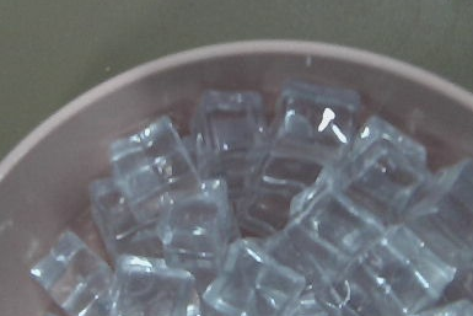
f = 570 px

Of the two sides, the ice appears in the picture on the left.
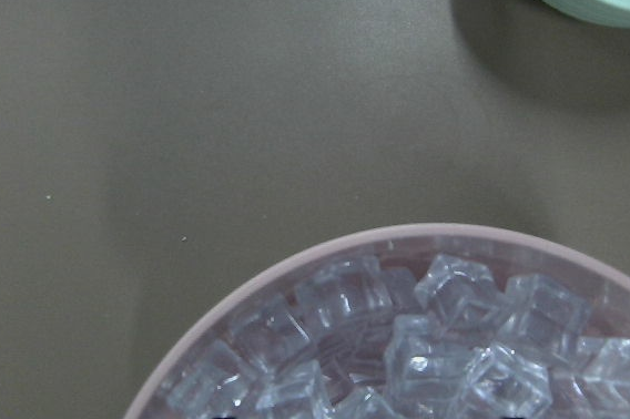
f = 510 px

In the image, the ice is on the right.
